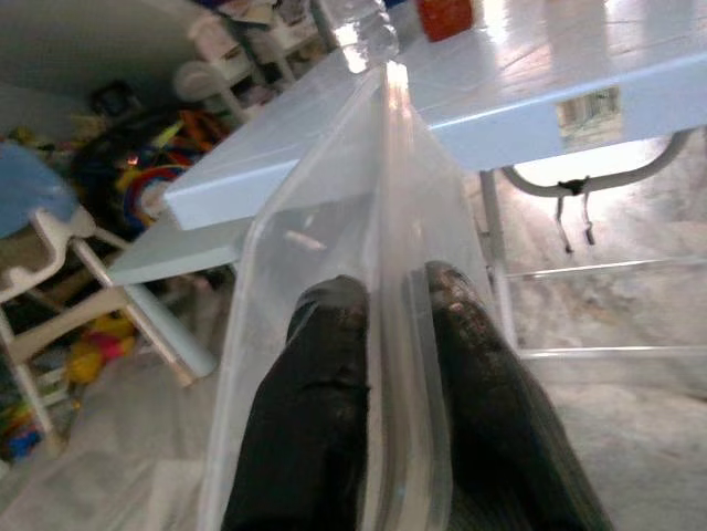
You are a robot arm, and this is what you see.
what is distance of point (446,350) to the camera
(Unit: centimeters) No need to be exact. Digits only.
7
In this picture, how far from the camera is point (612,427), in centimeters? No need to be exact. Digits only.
80
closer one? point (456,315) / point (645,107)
point (456,315)
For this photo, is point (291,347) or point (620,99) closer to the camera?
point (291,347)
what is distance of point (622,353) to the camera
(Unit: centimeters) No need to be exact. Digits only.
87
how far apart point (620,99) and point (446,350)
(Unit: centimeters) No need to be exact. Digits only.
22
